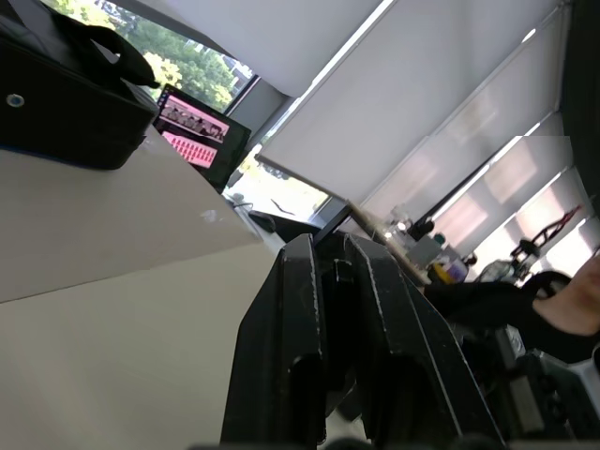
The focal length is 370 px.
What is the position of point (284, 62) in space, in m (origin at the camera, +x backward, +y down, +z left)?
(-1.118, -0.495, 0.044)

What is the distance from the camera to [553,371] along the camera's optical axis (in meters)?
0.157

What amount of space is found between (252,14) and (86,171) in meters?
0.680

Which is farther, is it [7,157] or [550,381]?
[7,157]

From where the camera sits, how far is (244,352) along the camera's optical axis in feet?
0.205

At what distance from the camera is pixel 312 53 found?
116.5 cm

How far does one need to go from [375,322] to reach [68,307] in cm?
27.6

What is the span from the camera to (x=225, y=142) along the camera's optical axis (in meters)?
1.059

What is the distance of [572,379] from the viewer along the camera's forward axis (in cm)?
15.2

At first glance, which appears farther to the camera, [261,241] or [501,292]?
[501,292]

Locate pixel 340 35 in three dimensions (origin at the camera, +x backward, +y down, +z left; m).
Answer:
(-1.179, -0.612, -0.136)

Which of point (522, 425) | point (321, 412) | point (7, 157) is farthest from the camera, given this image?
point (7, 157)

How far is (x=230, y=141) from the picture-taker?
106.5cm

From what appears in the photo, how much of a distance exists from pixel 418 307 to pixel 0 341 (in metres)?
0.260

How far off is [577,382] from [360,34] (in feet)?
5.429

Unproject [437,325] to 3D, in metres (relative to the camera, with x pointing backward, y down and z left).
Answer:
(-0.064, 0.018, -0.024)

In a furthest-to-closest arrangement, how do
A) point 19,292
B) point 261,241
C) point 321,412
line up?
point 261,241 > point 19,292 > point 321,412

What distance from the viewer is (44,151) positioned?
358 millimetres

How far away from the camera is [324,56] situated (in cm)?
121.0

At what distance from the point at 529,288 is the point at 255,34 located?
37.63 inches

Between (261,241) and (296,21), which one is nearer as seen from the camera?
(261,241)

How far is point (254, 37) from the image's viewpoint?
37.87 inches

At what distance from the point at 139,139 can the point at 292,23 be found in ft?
2.564
